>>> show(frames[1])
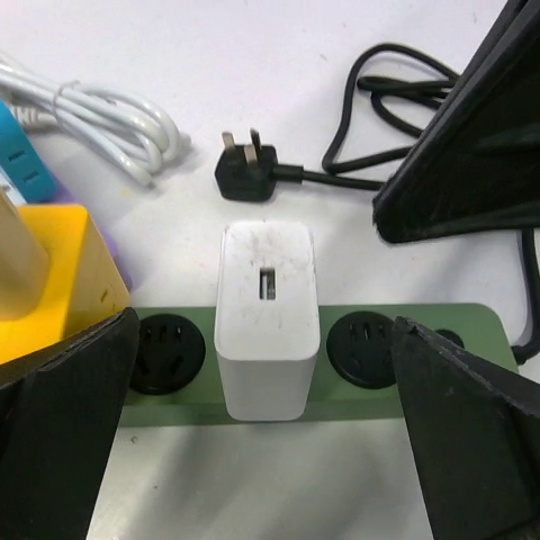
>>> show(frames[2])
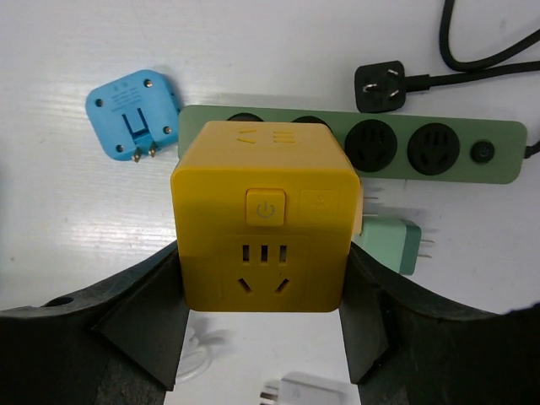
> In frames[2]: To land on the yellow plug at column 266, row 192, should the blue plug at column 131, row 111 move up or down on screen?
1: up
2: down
2: down
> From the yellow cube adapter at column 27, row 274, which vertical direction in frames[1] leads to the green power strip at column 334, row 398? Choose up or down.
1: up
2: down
2: down
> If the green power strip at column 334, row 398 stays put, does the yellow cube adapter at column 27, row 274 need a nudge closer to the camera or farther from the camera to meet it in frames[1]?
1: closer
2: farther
2: farther
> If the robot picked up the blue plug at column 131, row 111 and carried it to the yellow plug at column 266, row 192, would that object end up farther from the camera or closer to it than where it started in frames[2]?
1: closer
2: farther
1: closer
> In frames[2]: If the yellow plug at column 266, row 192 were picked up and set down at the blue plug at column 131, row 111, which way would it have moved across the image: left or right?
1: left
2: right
1: left
